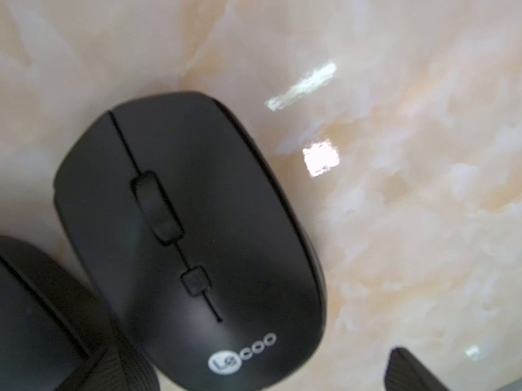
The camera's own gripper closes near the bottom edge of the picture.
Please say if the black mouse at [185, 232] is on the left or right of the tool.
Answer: I'd say left.
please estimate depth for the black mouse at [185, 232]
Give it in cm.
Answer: Estimated at 8.2 cm.
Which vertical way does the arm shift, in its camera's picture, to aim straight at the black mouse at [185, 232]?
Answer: Needs to go up.
